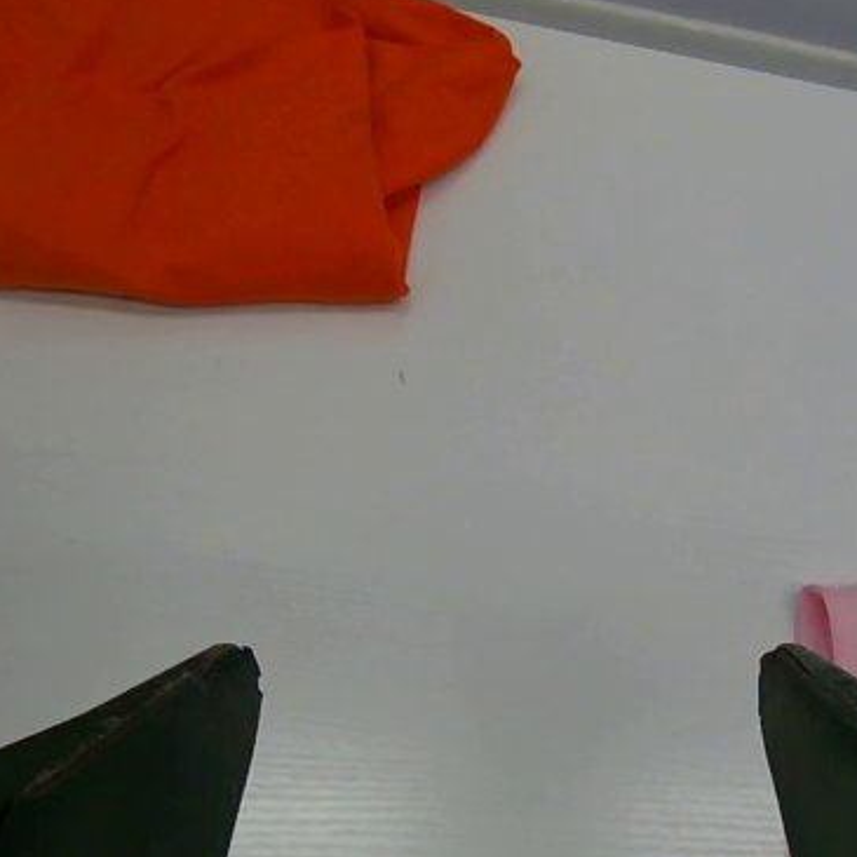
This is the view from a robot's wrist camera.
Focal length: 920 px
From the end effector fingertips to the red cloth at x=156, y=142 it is 368 mm.
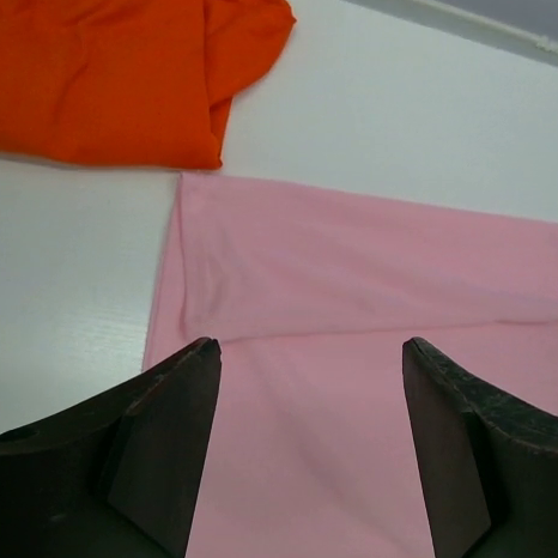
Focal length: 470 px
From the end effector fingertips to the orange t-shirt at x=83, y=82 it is 319 mm.
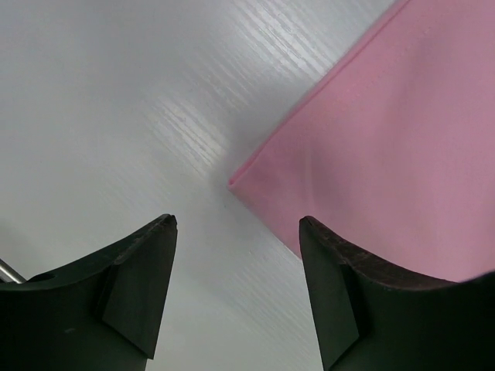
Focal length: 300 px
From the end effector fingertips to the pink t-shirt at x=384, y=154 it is 90 mm.
